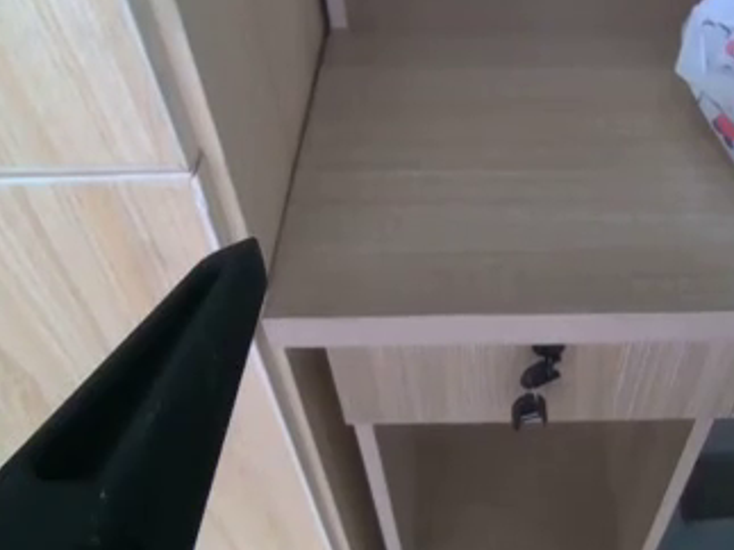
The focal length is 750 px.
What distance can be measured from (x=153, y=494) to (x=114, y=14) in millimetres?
278

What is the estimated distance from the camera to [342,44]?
0.650 m

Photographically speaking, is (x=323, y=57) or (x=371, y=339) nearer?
(x=371, y=339)

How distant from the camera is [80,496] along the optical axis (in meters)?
0.081

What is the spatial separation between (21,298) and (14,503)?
16.66 inches

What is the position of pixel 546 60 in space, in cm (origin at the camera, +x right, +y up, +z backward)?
(14.9, 17.8, -61.0)

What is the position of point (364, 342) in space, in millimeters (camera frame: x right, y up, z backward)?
(0, -43, -468)

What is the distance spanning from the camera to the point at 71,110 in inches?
14.33

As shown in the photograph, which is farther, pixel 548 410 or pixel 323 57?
pixel 323 57

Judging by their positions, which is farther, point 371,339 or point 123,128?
point 371,339

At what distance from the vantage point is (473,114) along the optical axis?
572 mm

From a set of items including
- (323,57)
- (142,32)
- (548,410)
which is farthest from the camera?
(323,57)

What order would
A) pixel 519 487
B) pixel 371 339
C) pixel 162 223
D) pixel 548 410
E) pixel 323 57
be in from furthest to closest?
pixel 519 487 > pixel 323 57 > pixel 548 410 > pixel 371 339 > pixel 162 223

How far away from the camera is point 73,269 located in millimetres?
447

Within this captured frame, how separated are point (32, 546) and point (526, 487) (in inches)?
37.86

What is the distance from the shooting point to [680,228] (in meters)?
0.472

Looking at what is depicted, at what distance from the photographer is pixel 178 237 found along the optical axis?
16.53 inches

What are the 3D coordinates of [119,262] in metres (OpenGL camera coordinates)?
(-0.135, 0.006, -0.439)

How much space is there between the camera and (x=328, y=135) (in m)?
0.572

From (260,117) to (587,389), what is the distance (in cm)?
28.4

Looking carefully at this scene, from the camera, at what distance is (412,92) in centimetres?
59.6

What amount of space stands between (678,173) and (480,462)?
23.51 inches

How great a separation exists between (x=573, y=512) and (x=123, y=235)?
28.80 inches
